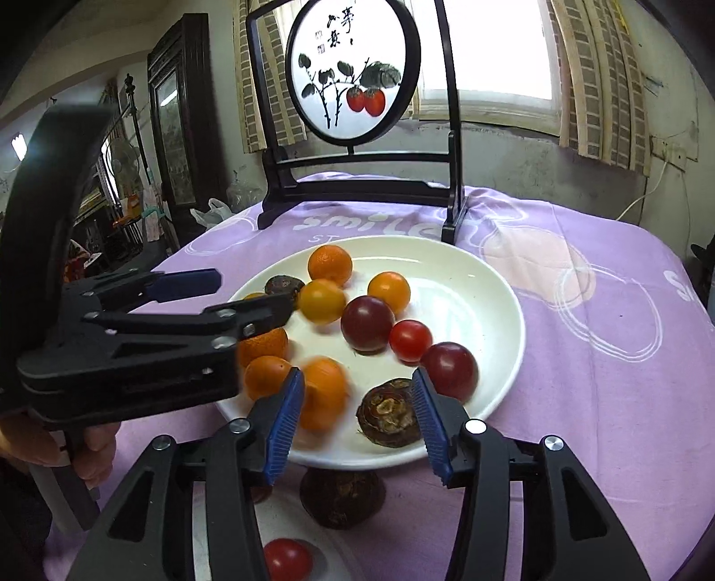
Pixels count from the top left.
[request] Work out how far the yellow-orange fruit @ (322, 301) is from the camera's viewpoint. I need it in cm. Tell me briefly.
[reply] About 21.2 centimeters from the camera.
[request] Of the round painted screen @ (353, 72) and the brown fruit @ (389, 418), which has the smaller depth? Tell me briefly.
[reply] Going with the brown fruit.
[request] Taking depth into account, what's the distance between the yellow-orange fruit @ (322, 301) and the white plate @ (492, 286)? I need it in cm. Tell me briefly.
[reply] I'd say 14.5 centimeters.
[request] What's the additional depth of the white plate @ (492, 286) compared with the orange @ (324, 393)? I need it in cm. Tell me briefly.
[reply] It's 6.8 centimeters deeper.
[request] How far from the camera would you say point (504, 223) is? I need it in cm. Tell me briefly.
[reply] It's about 35.2 centimeters away.
